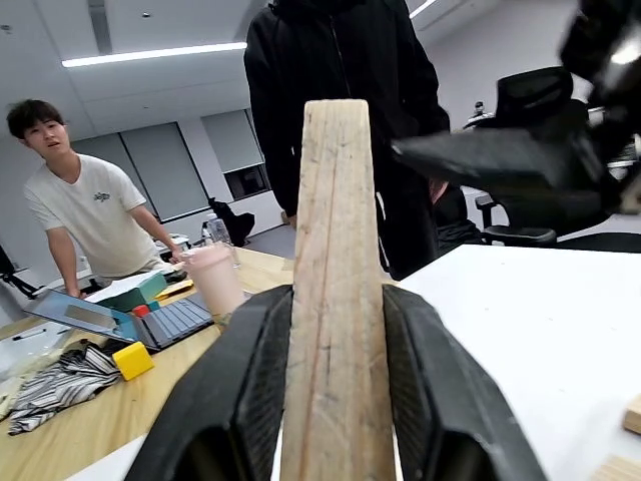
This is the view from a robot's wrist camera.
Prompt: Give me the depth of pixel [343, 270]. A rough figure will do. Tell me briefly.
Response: The camera sees pixel [343, 270] at a depth of 9cm.

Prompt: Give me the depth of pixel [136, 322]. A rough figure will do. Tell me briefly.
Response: The camera sees pixel [136, 322] at a depth of 79cm.

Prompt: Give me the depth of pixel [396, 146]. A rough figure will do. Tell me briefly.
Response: The camera sees pixel [396, 146] at a depth of 11cm.

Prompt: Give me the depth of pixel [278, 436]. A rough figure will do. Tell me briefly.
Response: The camera sees pixel [278, 436] at a depth of 7cm.

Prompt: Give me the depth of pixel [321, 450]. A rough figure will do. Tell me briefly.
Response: The camera sees pixel [321, 450] at a depth of 7cm.

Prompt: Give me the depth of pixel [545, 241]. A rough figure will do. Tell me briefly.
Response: The camera sees pixel [545, 241] at a depth of 90cm.

